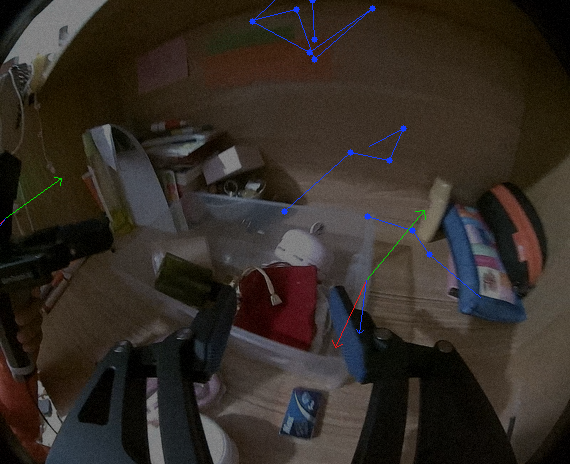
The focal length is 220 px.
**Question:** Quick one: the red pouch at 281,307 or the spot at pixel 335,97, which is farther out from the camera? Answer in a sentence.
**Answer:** Seen from the camera, of the spot at pixel 335,97 and the red pouch at 281,307 the further one is the spot at pixel 335,97.

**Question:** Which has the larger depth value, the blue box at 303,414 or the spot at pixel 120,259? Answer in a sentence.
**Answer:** Of the blue box at 303,414 and the spot at pixel 120,259, the more distant from the viewpoint is the spot at pixel 120,259.

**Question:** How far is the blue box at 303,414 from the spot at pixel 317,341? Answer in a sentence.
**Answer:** Measured point to point, the blue box at 303,414 and the spot at pixel 317,341 are 2.7 inches apart.

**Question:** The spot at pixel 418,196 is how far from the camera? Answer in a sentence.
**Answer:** The estimated depth of the spot at pixel 418,196 from the camera is 11.8 inches.

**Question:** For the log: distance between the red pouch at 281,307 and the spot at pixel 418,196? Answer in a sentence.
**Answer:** The 3D distance between the red pouch at 281,307 and the spot at pixel 418,196 comes to 11.0 inches.

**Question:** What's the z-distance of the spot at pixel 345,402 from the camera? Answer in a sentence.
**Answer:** From the viewpoint of this photo, the spot at pixel 345,402 is 5.8 inches away.

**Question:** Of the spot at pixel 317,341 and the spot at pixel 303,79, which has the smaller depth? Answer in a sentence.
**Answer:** Of the spot at pixel 317,341 and the spot at pixel 303,79, the shallower in depth is the spot at pixel 317,341.

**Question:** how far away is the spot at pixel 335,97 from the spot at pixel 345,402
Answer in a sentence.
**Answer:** The spot at pixel 335,97 lies at a distance from the spot at pixel 345,402 of about 14.0 inches.

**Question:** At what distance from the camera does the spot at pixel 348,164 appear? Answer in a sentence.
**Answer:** Seen from the camera, the spot at pixel 348,164 lies at a depth of 12.2 inches.

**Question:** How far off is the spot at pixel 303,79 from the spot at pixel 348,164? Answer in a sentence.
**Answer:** The actual distance between the spot at pixel 348,164 and the spot at pixel 303,79 is close to 5.7 inches.

